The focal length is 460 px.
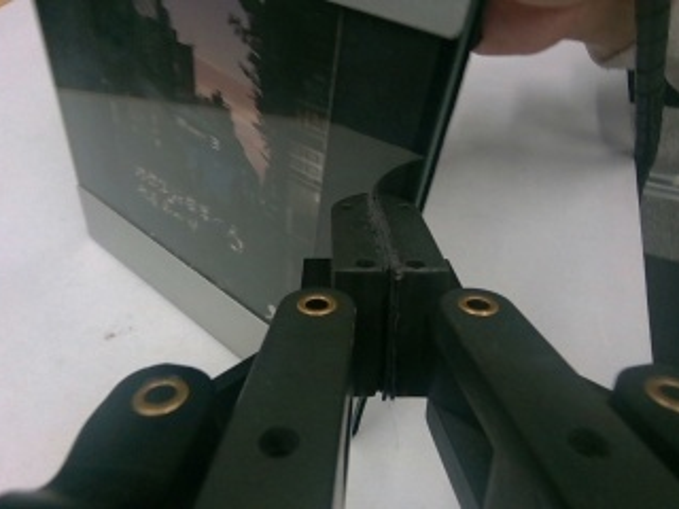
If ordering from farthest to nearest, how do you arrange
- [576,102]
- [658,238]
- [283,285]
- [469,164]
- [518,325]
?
[658,238]
[576,102]
[469,164]
[283,285]
[518,325]

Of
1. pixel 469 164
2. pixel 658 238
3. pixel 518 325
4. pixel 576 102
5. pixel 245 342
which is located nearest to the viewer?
pixel 518 325

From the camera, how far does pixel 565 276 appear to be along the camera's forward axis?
0.20 meters

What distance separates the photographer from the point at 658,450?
0.181 feet

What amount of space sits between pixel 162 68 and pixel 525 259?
16.5 cm

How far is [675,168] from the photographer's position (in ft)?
3.93

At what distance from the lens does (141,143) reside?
0.16m

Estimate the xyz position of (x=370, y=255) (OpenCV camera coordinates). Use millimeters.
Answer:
(6, 0, 89)

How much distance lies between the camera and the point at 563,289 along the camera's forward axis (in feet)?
0.65

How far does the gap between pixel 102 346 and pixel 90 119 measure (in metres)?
0.09

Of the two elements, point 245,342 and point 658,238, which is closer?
point 245,342

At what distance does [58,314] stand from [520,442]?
19.9 cm

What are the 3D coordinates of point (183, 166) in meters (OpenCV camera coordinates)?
(-0.052, -0.030, 0.155)

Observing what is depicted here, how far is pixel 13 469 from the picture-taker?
0.15 metres

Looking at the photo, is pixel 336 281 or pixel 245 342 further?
pixel 245 342

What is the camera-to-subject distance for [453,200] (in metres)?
0.23

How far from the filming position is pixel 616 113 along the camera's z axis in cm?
28.0

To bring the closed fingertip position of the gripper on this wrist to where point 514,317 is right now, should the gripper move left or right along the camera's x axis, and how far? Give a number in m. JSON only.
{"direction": "right", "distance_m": 0.023}

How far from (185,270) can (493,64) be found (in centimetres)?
26.2

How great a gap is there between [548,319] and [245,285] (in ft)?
0.40

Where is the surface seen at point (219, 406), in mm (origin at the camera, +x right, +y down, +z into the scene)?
(-17, 21, 65)

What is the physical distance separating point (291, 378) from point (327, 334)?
0.42 inches

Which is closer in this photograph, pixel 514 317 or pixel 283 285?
pixel 514 317

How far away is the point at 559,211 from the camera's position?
8.96 inches

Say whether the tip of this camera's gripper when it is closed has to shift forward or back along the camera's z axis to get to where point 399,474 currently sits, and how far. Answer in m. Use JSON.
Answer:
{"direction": "forward", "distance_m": 0.043}

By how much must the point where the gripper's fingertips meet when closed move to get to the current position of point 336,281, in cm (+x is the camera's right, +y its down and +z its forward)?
(-0.6, 0.9, -2.3)

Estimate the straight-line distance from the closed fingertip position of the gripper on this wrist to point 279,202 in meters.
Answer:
0.03
